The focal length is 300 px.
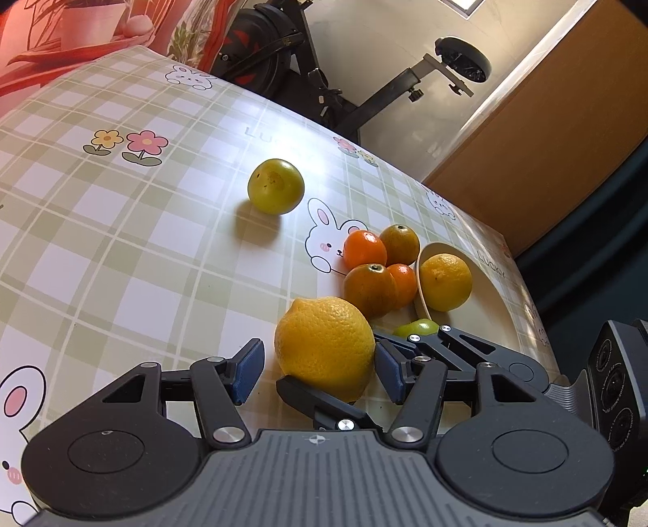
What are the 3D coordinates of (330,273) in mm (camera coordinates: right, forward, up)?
(10, 251, 0)

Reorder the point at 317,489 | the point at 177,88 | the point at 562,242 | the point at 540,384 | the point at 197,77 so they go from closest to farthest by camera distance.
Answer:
the point at 317,489 → the point at 540,384 → the point at 177,88 → the point at 197,77 → the point at 562,242

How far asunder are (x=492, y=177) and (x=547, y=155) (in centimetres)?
15.5

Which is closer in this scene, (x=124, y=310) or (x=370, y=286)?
(x=124, y=310)

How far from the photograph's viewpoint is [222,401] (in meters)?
0.074

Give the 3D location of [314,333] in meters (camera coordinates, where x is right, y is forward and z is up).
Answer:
(-0.002, 0.136, -0.027)

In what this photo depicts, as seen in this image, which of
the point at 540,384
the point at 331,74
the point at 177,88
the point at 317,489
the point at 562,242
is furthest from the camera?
the point at 331,74

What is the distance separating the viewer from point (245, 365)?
10.8cm

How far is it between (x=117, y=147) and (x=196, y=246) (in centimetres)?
12.5

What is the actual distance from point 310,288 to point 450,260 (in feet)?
0.444

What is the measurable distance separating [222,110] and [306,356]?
315 mm

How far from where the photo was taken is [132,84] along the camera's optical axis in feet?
0.847

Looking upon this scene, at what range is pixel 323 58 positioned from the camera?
1.097 m

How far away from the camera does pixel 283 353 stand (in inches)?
5.53

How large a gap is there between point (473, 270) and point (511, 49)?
111.2 cm

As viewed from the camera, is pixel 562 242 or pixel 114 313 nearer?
pixel 114 313

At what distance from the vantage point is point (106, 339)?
13.1 centimetres

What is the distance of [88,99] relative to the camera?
8.21 inches

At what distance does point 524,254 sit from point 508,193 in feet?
0.559

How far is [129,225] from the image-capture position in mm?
174

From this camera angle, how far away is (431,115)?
114.0cm

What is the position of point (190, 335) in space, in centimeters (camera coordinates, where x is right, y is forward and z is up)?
(-7.3, 16.1, -3.6)

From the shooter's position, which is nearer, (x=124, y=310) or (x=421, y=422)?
(x=421, y=422)
